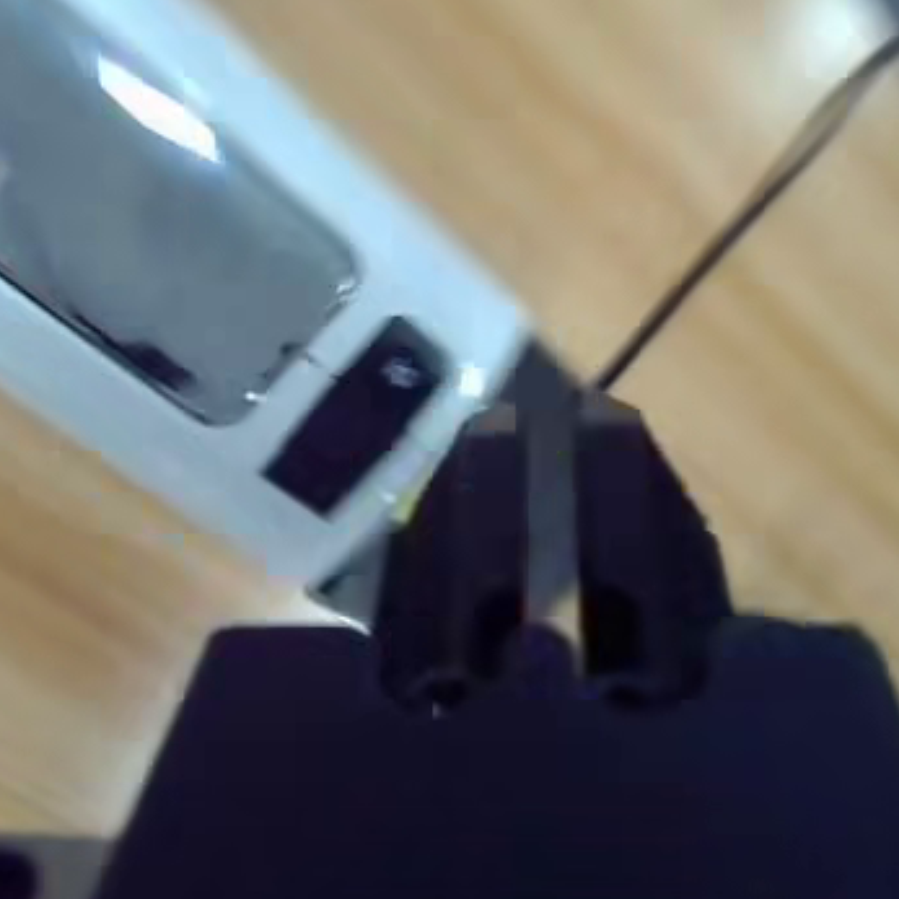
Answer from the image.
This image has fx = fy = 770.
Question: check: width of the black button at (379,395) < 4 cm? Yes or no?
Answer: yes

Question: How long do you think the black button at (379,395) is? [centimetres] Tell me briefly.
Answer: Physically, the black button at (379,395) is about 4.6 cm in length.

